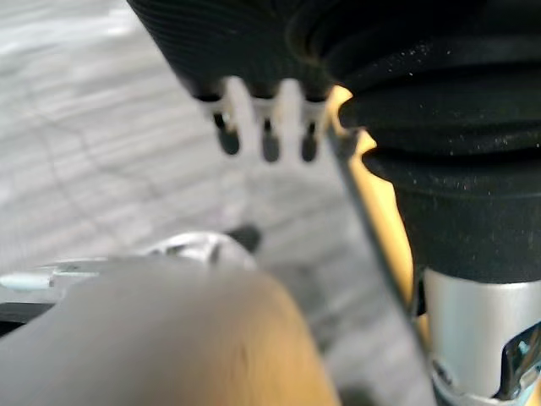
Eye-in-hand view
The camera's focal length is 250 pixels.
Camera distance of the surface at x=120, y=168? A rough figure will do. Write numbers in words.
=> Twenty-one inches.
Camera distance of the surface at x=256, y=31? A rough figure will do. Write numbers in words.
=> Three inches.
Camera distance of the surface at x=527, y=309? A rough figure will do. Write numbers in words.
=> Three inches.
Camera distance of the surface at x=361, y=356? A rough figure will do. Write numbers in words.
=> Twenty-three inches.
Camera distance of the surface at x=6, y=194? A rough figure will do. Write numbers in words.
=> Nineteen inches.
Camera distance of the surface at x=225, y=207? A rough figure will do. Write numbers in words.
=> Twenty-two inches.
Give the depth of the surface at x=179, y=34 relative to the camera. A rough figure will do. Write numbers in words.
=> Three inches.
